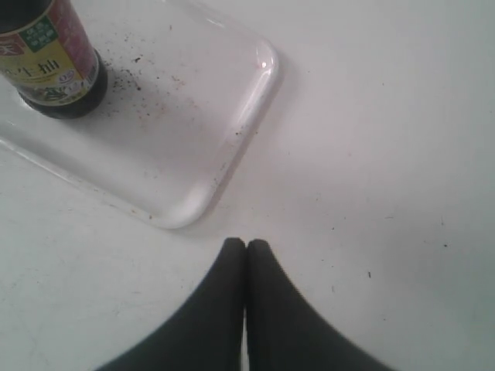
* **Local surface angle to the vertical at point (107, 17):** 90°
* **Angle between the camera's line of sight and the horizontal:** 76°
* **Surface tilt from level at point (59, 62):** 89°
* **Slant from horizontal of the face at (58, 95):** 88°
